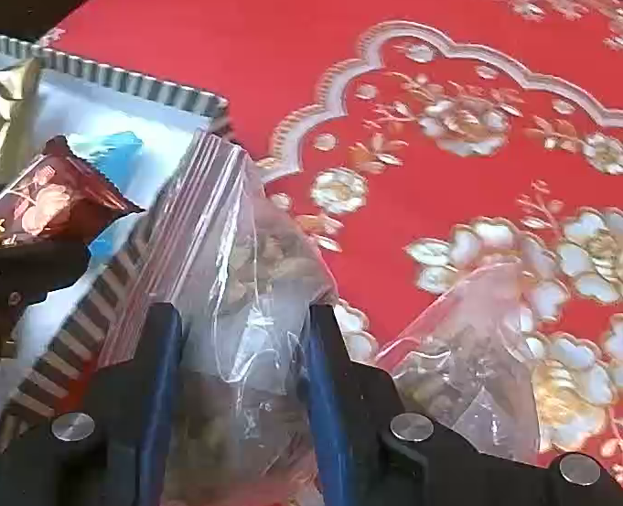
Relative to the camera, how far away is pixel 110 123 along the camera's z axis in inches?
12.31

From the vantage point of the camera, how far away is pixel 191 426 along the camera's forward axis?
11.5 centimetres

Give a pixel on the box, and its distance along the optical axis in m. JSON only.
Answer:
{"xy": [71, 350], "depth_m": 0.227}

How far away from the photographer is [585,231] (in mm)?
262

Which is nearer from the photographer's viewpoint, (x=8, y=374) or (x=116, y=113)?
(x=8, y=374)

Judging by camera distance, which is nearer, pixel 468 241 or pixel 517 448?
pixel 517 448

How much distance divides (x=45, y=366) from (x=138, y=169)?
0.126 meters

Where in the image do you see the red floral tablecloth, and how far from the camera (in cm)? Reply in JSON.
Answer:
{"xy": [565, 2], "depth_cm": 34.5}

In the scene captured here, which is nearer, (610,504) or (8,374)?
(610,504)

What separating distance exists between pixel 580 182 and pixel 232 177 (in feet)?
0.734

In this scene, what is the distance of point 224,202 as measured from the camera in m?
0.122

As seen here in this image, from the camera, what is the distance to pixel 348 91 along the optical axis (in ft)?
1.038

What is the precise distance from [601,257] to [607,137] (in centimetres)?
7.9

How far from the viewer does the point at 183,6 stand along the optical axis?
0.371 metres

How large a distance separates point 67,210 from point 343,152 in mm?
162

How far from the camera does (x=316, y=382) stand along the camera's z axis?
0.326 ft

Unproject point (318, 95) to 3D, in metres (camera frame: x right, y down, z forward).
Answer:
(0.005, -0.090, 0.317)

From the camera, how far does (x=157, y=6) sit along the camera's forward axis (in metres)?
0.375

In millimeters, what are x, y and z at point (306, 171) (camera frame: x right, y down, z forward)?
(-2, -42, 291)
